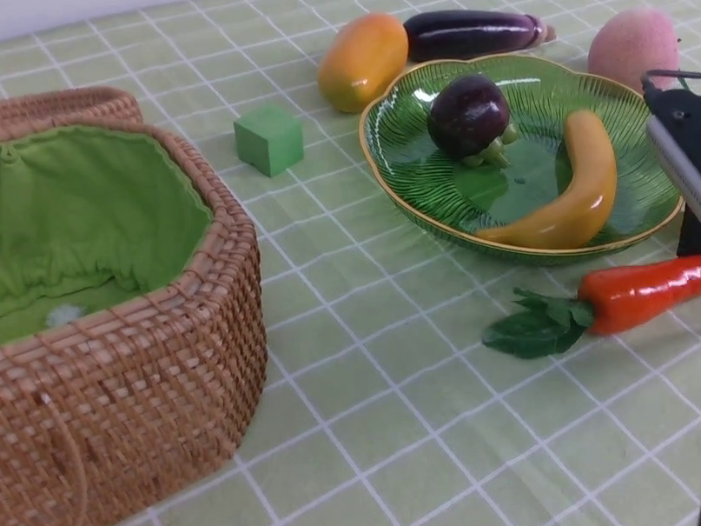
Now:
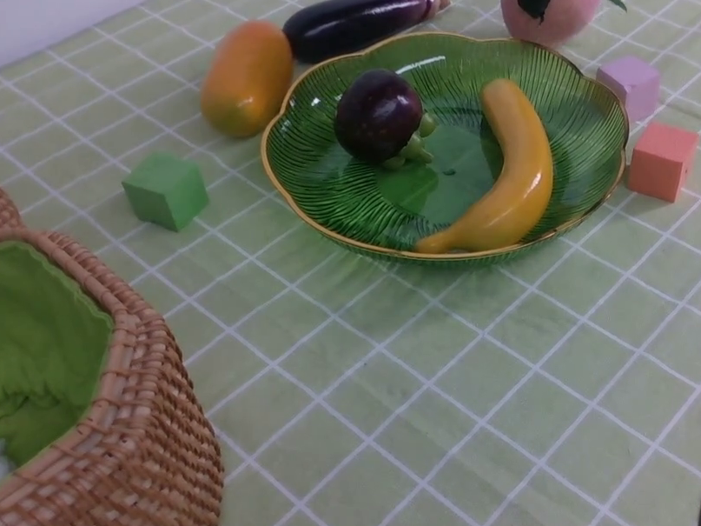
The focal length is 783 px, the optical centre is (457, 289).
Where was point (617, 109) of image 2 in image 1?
hidden
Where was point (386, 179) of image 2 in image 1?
[462, 174]
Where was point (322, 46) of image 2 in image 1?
[433, 49]
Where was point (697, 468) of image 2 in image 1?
[684, 481]
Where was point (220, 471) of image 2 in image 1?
[262, 378]
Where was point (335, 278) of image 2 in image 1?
[397, 247]
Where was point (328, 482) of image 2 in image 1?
[351, 412]
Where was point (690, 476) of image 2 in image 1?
[676, 487]
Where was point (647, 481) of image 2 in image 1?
[635, 482]
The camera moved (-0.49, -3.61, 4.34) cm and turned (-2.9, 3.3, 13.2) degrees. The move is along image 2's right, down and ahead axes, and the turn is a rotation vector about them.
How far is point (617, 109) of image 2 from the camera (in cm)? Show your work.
Same point in image 1: hidden, so can't triangulate
Estimated depth ≈ 55.0 cm
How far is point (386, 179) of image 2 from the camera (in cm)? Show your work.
Same point in image 1: (462, 174)
Lens distortion: small
Corrected for the turn = (462, 174) rotated by (2.9, -3.3, -13.2) degrees = (386, 140)
Parallax in y = 140 − 179 = -39 px
Pixels from centre = 140 − 289 = -149 px
Depth = (focal length × move down − pixels from centre × move ahead) ÷ parallax = (783 × (-3.61) − (-149) × 4.34) ÷ (-39) = (-2826.63 − (-646.66)) ÷ (-39) = -2179.97 ÷ (-39) = 55.9 cm
